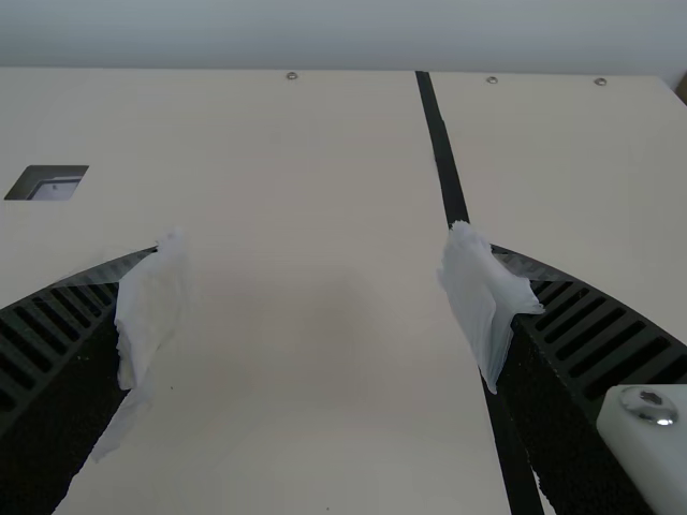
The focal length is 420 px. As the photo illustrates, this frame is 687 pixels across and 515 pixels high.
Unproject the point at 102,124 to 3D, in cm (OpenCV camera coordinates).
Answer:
(-27.1, -14.8, 46.7)

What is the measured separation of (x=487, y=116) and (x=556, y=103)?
96 mm

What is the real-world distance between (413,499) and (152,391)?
0.182 m

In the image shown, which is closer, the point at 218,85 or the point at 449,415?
the point at 449,415

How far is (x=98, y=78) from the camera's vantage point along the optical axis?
52.9 centimetres

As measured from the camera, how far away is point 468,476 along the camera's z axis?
0.829ft

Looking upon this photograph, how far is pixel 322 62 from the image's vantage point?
0.582 metres

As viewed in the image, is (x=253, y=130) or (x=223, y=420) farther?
(x=253, y=130)

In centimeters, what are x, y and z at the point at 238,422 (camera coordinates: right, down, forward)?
(-6.8, 10.7, 27.1)

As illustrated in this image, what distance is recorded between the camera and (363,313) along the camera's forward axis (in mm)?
322

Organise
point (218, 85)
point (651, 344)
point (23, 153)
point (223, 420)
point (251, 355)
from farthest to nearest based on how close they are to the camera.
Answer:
point (218, 85)
point (23, 153)
point (251, 355)
point (223, 420)
point (651, 344)

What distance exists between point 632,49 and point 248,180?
0.548 meters

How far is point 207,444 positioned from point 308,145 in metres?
0.304

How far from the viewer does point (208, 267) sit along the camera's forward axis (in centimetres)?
34.7

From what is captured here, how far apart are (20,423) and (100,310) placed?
1.02 inches

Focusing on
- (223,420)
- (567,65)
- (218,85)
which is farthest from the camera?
(567,65)

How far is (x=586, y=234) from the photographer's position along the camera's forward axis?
37.4cm

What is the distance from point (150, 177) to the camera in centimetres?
41.4

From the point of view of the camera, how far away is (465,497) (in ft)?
0.806

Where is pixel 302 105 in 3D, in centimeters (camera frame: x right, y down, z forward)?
(-5.0, -17.8, 49.3)

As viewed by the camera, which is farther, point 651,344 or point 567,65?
point 567,65

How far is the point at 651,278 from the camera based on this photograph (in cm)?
34.4

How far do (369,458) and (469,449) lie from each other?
63mm
